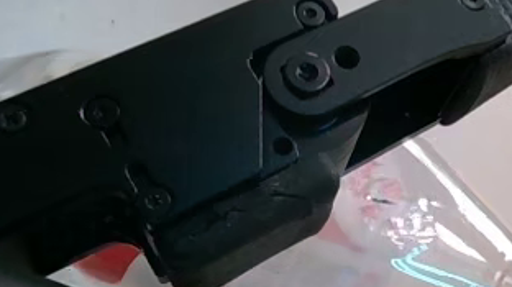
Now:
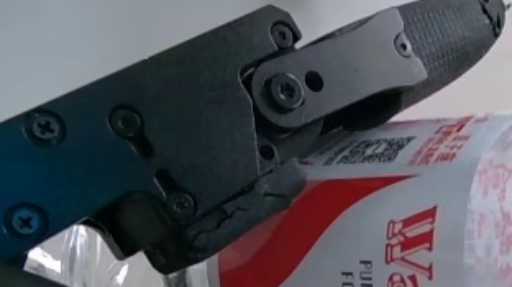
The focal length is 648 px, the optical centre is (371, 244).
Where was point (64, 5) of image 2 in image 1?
out of view
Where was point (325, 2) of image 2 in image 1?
out of view
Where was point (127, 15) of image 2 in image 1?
out of view
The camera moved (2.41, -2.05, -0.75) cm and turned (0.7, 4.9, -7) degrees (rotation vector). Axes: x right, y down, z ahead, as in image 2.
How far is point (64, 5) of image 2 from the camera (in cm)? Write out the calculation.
In image 1: out of view, so can't triangulate
Estimated depth ~ 21.5 cm
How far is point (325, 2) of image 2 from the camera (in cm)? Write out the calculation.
In image 1: out of view, so can't triangulate
Estimated depth ~ 33.8 cm
